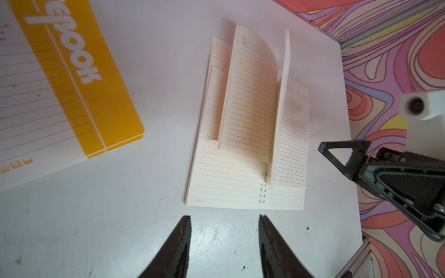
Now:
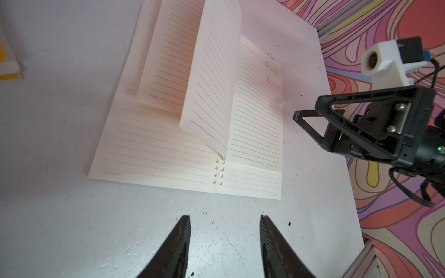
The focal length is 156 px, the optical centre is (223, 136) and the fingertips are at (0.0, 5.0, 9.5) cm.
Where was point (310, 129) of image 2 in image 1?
[335, 160]
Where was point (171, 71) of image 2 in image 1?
[239, 123]
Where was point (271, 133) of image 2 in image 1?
[299, 156]
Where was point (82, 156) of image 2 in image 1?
[181, 189]
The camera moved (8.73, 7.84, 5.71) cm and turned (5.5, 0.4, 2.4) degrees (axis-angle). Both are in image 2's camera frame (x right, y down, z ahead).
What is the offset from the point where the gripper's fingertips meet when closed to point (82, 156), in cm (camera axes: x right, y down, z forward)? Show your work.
Same point in image 1: (181, 189)
Lens distortion: small
With the camera's turn undone = (181, 189) rotated by (-5.5, -0.4, -2.4) degrees = (181, 208)
Parallax in x = 181 - 82 = 99 px
Pixels from centre = 181 - 223 = -42 px
Depth = (focal length * move right - pixels from centre * move ahead) / parallax = (156 * 8.73 - (-42) * 5.71) / 99 = (1361.88 - (-239.82)) / 99 = 1601.7 / 99 = 16.2 cm
Right of the camera ~ -14.7 cm
Down from the camera ~ 1.9 cm
From the fingertips = (right, down, depth) - fingertips = (-14.7, 1.9, 16.2) - (0.0, 5.0, 9.5) = (-14.7, -3.1, 6.7) cm
Between the fingers? no
